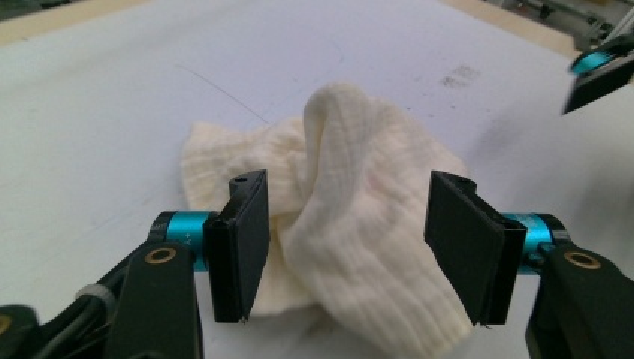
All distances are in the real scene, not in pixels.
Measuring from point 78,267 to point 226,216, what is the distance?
13.3cm

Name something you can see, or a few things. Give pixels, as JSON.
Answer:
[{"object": "cloth", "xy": [358, 172]}]

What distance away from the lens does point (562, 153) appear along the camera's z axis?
25.4cm

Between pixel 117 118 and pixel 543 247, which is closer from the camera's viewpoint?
pixel 543 247

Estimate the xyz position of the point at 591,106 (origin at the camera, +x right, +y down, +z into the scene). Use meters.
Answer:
(0.253, -0.067, 0.298)

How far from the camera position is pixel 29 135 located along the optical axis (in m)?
0.202

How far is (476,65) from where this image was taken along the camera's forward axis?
0.318 m

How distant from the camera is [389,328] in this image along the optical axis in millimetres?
115

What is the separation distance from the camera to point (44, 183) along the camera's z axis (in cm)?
18.3

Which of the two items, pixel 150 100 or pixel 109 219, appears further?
pixel 150 100

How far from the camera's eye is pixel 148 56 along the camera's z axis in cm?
26.4

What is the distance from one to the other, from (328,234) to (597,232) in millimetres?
194

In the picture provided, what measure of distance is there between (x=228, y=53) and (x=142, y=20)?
0.091m

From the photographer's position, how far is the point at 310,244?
137 mm

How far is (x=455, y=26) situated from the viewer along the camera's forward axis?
362 mm

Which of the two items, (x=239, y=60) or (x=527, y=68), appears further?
(x=527, y=68)

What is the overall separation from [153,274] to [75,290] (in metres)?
0.129

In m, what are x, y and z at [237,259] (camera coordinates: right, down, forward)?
(-0.018, 0.018, 0.072)
